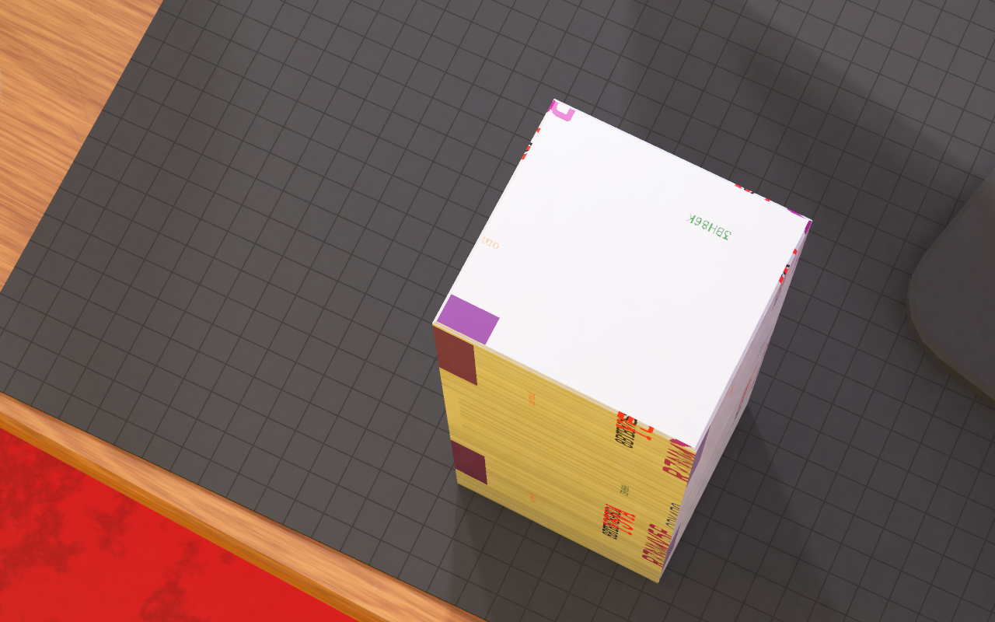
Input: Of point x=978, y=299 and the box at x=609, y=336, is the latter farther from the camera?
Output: Nope.
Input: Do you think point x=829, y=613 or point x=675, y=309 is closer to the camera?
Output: Pretty sure it's point x=675, y=309.
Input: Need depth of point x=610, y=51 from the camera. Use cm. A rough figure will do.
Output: Maybe 79 cm.
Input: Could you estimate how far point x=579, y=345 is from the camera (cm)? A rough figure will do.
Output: Around 57 cm.
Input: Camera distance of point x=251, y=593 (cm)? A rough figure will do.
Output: Roughly 159 cm.
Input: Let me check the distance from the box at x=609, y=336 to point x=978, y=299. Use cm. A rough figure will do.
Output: Straight line: 23 cm.
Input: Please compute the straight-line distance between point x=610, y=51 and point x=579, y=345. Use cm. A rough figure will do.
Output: Looks like 25 cm.
